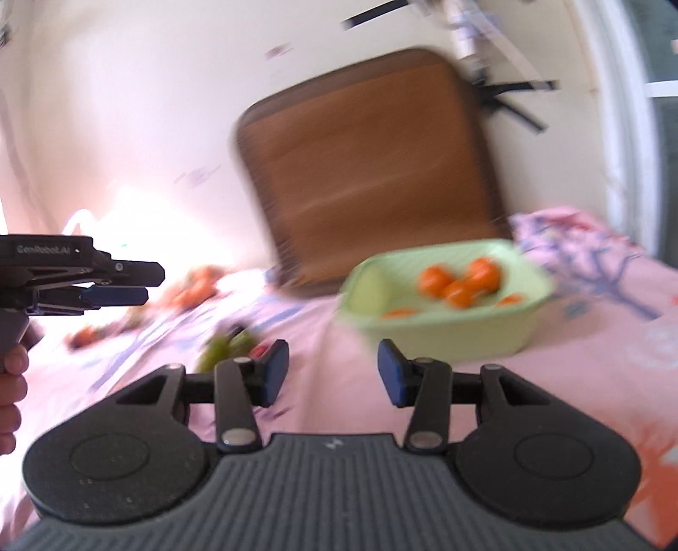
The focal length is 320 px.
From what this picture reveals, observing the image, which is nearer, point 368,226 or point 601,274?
point 601,274

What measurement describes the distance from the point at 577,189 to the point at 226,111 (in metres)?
0.625

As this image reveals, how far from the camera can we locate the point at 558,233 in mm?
392

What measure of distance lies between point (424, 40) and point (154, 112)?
493 millimetres

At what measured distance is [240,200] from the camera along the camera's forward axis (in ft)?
1.705

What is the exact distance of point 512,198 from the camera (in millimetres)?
448

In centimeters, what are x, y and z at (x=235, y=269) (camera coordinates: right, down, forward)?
(-18.2, -0.6, 57.3)

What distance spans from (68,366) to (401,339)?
19.39 inches

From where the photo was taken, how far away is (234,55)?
42.5cm

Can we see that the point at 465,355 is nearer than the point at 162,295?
Yes

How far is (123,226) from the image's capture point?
0.496 m

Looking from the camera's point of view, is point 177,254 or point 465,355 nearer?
point 465,355

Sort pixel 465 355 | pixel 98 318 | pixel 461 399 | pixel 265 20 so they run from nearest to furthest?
pixel 461 399 → pixel 465 355 → pixel 265 20 → pixel 98 318

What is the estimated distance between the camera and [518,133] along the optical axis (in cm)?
41.0

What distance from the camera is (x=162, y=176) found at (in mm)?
522

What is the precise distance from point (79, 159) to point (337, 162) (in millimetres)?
609

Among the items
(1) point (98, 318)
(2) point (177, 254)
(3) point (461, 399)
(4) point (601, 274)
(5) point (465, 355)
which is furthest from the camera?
(2) point (177, 254)

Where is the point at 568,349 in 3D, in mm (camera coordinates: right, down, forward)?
(189, 61, 197)

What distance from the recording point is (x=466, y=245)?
33.9cm

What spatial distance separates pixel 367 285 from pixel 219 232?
33.3cm

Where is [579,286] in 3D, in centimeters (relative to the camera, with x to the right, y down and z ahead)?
(27.7, 1.5, 27.6)

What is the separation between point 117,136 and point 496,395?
72.2cm

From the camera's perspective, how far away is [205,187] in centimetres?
52.0
